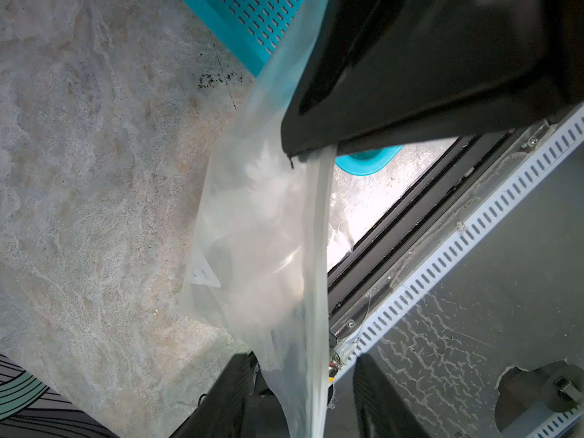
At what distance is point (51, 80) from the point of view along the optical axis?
316 millimetres

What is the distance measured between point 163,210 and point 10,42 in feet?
0.807

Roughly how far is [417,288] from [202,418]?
1.241 ft

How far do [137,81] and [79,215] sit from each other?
0.604ft

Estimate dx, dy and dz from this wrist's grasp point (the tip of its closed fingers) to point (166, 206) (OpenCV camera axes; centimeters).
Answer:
(-17.5, -6.8, 24.9)

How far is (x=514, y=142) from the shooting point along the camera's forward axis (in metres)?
0.337

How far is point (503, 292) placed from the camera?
373mm

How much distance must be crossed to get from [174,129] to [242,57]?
0.152 m

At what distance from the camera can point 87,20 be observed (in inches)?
12.08

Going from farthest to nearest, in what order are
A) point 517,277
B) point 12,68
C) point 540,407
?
point 540,407 > point 517,277 > point 12,68

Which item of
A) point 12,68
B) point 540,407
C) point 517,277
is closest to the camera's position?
point 12,68

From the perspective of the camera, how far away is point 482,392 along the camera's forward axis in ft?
1.315

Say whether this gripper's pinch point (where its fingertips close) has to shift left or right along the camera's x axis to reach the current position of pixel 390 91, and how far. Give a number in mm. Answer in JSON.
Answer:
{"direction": "right", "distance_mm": 21}

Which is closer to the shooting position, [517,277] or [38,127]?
[38,127]

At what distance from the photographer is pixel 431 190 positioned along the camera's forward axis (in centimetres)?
34.8

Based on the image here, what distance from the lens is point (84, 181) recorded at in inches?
13.21

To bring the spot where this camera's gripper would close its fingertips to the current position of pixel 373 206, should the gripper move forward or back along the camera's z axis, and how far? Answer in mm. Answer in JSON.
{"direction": "forward", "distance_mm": 256}

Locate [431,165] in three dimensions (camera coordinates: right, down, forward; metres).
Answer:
(0.200, -0.070, 0.344)

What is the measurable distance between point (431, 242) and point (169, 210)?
0.380 meters

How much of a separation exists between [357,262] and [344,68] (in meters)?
0.308

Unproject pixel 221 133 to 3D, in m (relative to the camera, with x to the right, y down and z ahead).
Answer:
(-0.093, -0.106, 0.331)

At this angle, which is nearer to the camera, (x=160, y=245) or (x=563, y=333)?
(x=160, y=245)

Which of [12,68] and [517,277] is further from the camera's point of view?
[517,277]

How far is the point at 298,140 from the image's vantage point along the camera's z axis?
98mm

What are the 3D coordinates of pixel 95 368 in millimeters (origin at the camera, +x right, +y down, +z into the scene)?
(-296, 213, 378)

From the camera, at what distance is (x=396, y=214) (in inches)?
13.94

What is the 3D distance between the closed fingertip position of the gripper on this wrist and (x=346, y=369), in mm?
354
